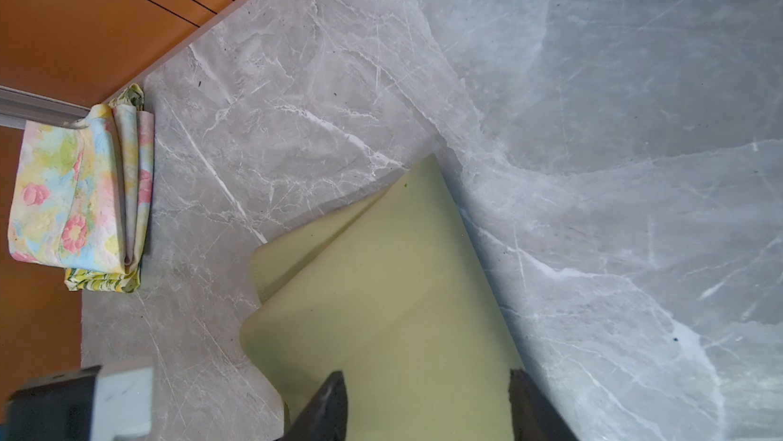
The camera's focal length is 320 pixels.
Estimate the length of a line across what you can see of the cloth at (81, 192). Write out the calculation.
Physical size ≈ 25.3 cm
Opposite edges: (70, 288), (92, 107)
Size in pixels = √((92 - 70)² + (288 - 107)²) = 182 px
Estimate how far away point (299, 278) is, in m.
0.236
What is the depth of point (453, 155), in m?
0.223
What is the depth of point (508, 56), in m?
0.210
